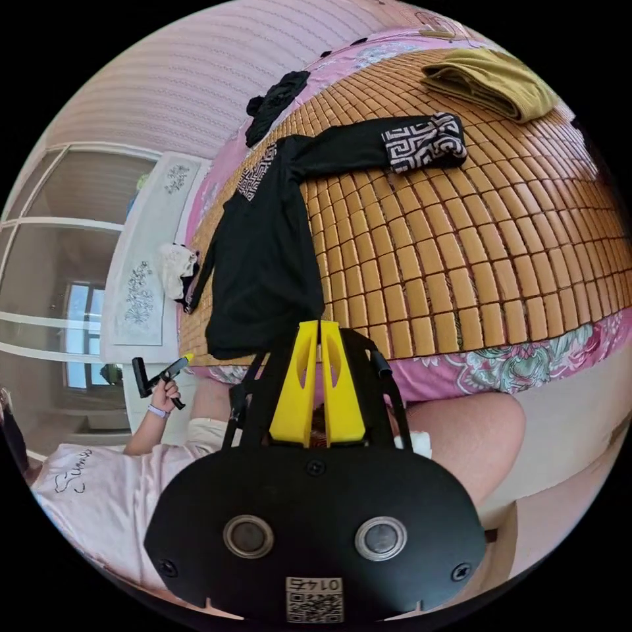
> Seen from the camera, which is farther off, the point at <343, 236> or the point at <445, 278>?
the point at <343, 236>
> What depth does the camera see the point at <371, 216> at?
19.5 cm
> How much more remote from the camera is the point at <342, 205> than the point at <416, 331>?
6.7 cm
> Any idea how far the point at <371, 216> is from the point at <445, 278>?
11.3 cm
